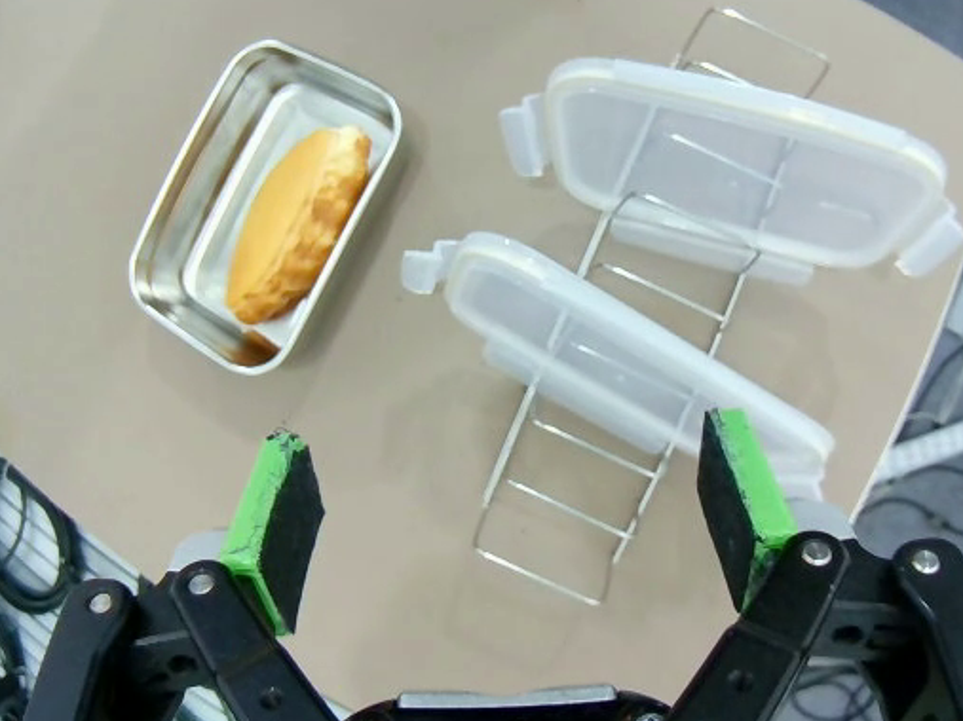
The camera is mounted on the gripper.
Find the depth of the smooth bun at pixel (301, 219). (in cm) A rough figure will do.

Maybe 40 centimeters.

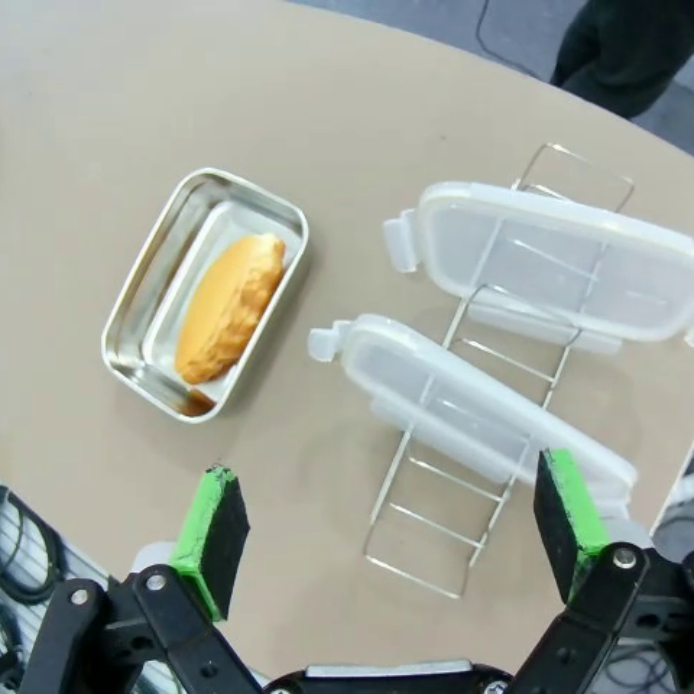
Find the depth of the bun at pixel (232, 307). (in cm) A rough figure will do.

Maybe 40 centimeters.

